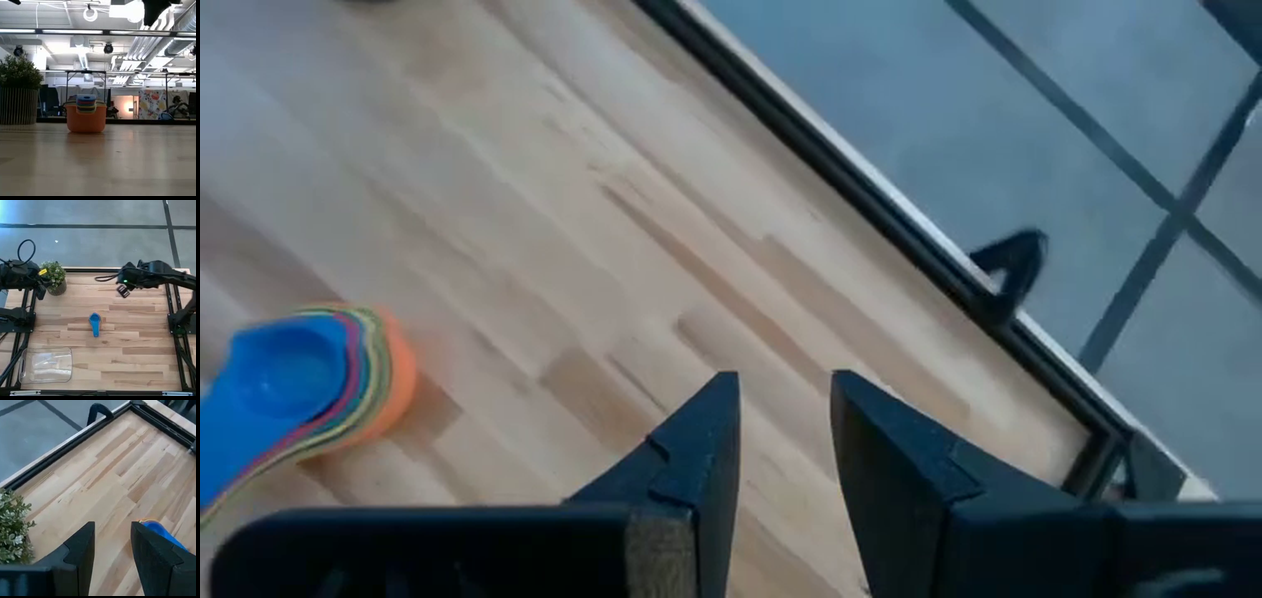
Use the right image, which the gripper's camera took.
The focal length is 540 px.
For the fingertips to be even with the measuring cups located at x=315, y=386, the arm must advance 0.159 metres.
